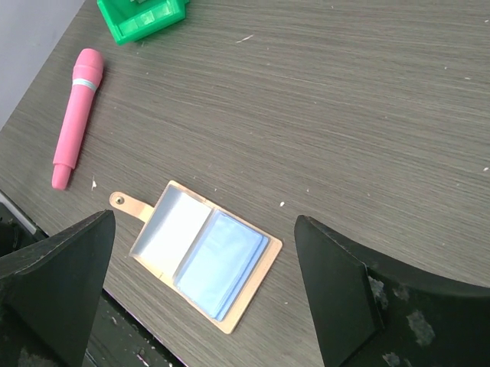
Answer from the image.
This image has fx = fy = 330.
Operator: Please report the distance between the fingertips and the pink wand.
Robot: 428 mm
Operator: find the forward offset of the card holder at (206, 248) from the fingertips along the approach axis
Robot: 89 mm
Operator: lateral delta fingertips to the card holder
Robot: Right 1 mm
